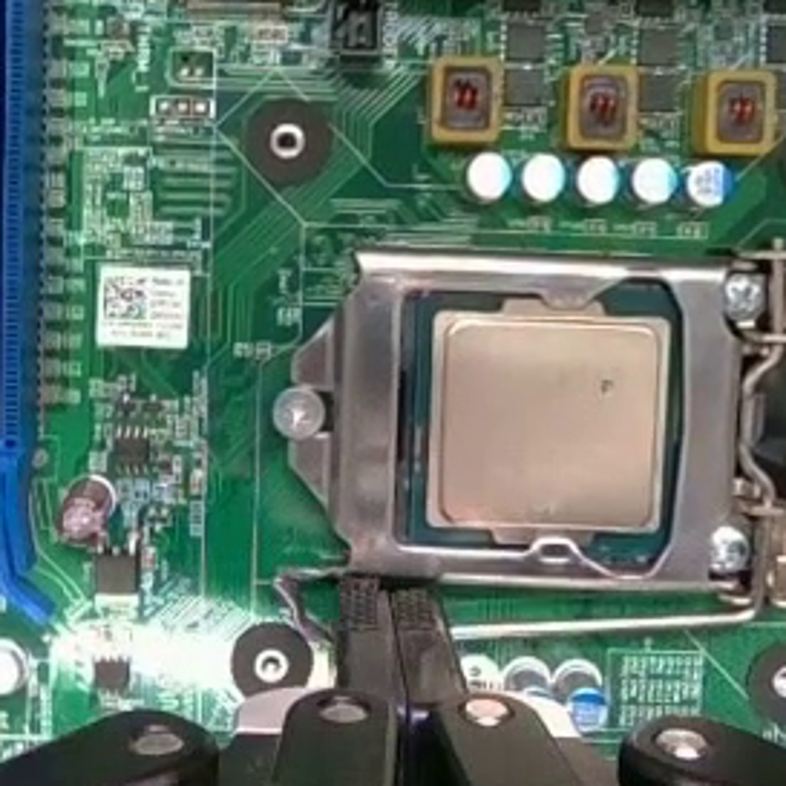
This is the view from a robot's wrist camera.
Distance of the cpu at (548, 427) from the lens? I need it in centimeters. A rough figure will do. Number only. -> 16
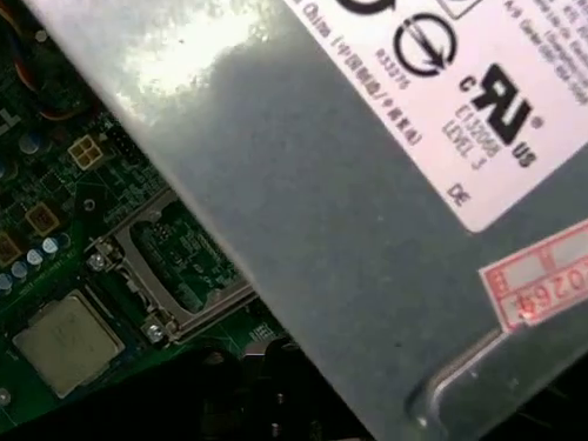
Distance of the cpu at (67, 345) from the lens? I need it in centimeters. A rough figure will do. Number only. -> 18
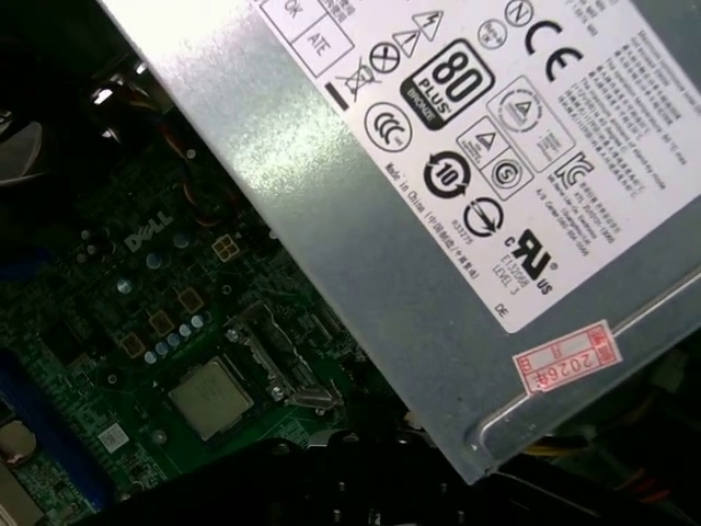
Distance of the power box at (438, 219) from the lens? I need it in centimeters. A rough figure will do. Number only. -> 6
